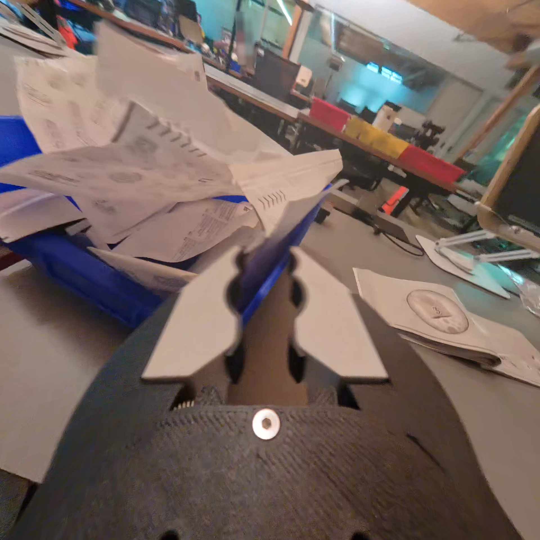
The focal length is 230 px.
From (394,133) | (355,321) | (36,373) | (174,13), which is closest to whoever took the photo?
(355,321)

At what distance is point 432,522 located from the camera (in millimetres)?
38

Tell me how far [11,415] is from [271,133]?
2.021 m

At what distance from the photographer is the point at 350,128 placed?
155.4 centimetres

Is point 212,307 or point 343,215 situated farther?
point 343,215

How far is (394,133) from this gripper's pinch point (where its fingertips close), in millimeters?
2426

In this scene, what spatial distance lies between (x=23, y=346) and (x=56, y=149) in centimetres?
13.8

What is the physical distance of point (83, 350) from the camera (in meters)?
0.162

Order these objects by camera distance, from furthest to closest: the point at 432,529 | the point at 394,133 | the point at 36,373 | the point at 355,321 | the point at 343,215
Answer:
1. the point at 394,133
2. the point at 343,215
3. the point at 36,373
4. the point at 355,321
5. the point at 432,529

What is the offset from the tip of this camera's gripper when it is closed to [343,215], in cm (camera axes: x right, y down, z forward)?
(18.3, -12.1, 41.2)

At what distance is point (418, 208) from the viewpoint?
446.0cm

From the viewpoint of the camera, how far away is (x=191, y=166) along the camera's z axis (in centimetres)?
14.5

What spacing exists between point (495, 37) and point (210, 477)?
7946 mm

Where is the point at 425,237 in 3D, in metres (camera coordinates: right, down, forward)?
(0.471, -0.099, 0.686)

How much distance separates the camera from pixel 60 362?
0.152 meters

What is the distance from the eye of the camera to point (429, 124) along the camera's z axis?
1784 millimetres

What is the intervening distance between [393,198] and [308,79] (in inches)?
95.41

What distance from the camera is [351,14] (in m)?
4.787

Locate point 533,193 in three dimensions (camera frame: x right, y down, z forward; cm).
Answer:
(49.2, -14.2, 42.3)

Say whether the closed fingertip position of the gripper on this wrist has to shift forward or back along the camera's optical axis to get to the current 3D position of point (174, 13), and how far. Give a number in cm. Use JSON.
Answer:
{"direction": "forward", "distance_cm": 341.6}

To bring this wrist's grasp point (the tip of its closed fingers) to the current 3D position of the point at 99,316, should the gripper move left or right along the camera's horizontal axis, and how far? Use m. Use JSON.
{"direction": "left", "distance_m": 0.137}

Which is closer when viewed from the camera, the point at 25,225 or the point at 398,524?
the point at 398,524

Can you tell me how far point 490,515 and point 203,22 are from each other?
625.9 centimetres

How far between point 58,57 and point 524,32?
302.11 inches

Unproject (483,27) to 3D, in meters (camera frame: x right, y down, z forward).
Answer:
(4.226, -4.799, 4.488)

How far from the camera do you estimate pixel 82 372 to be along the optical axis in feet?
0.501

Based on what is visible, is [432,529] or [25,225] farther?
[25,225]
